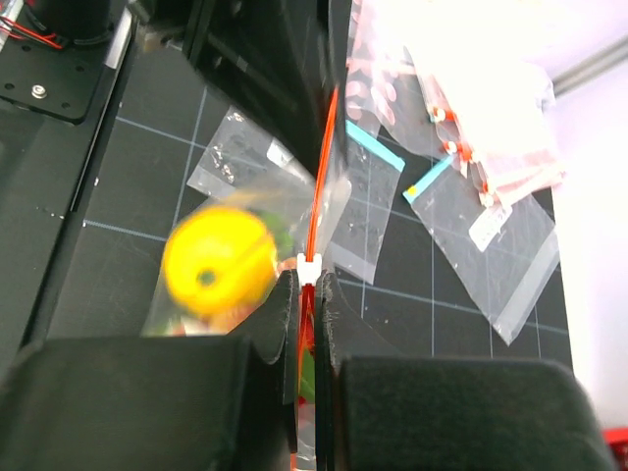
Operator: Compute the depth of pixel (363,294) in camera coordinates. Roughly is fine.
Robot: Pixel (363,294) is at a depth of 44 centimetres.
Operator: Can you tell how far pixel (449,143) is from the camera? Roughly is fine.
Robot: The distance between the lens and pixel (449,143) is 56 centimetres.
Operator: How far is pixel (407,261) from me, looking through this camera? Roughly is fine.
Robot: From the viewpoint of this photo, pixel (407,261) is 48 centimetres away.
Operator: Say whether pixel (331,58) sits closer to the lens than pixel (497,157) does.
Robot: yes
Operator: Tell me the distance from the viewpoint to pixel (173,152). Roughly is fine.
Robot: The depth at pixel (173,152) is 37 centimetres.
